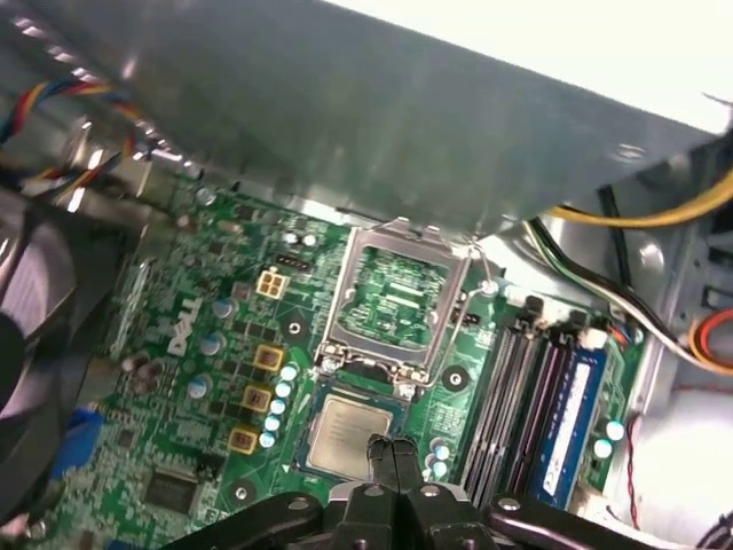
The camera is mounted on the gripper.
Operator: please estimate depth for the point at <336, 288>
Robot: The z-distance from the camera to the point at <336, 288> is 0.203 meters.
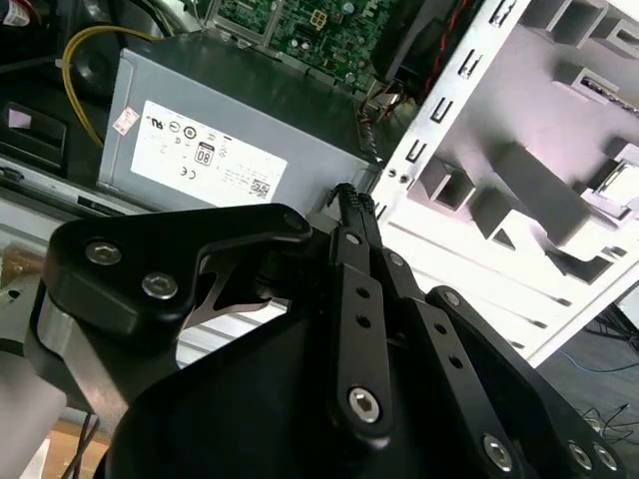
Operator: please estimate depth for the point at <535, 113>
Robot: The z-distance from the camera to the point at <535, 113> is 0.339 meters.
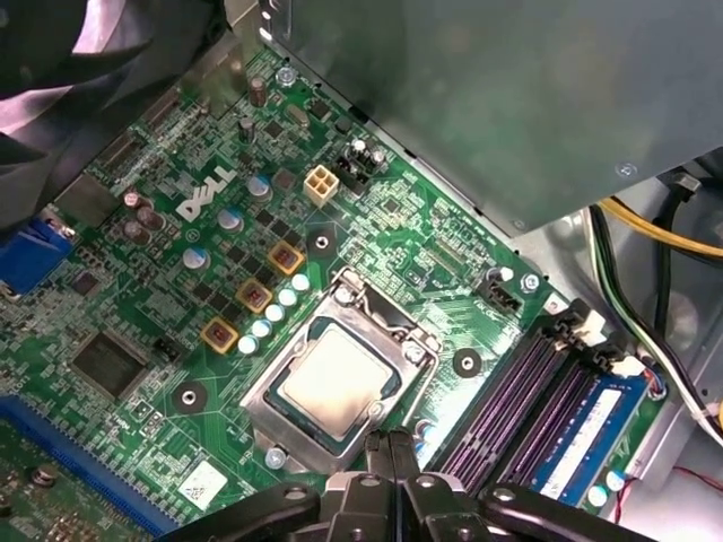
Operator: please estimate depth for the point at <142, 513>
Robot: The z-distance from the camera to the point at <142, 513> is 0.146 meters.
